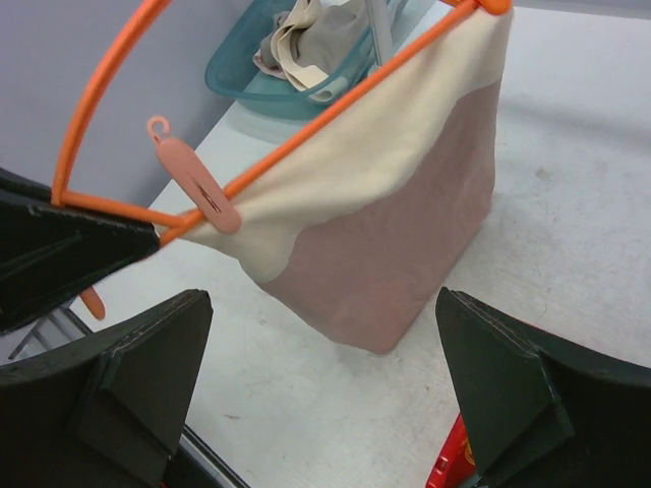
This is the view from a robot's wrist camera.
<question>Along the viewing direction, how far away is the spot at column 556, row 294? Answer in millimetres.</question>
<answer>383 mm.</answer>
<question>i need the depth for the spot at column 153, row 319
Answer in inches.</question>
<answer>Somewhere near 4 in.</answer>
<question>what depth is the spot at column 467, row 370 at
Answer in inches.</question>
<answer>Approximately 5 in.</answer>
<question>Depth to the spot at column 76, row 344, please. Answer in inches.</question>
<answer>The spot at column 76, row 344 sits about 4 in away.</answer>
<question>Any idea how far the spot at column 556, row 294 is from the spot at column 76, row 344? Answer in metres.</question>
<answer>Roughly 0.41 m in a straight line.</answer>
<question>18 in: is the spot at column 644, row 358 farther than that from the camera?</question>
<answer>No.</answer>
